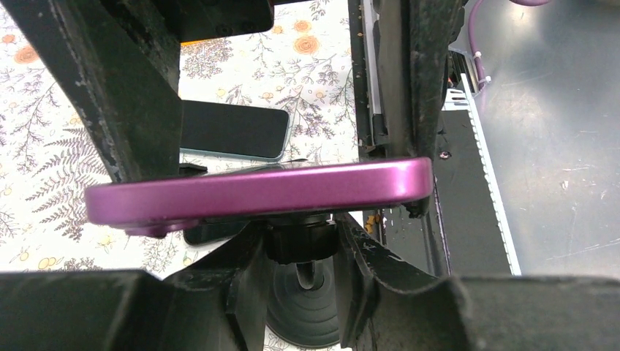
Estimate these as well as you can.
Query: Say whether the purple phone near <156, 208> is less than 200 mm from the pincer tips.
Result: Yes
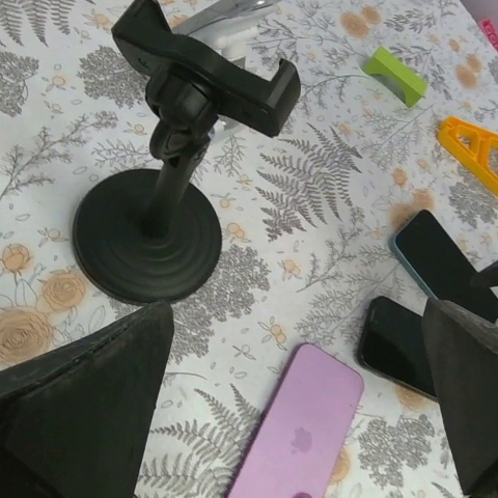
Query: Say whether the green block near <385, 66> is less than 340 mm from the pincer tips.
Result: No
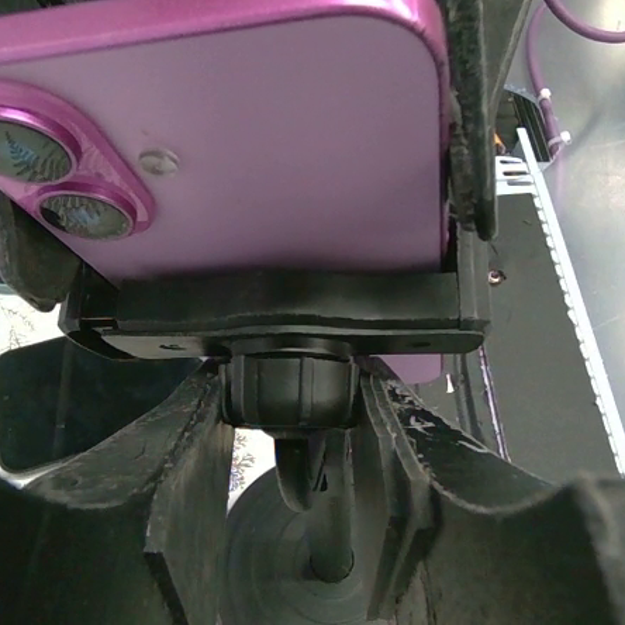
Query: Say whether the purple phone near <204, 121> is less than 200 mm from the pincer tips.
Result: Yes
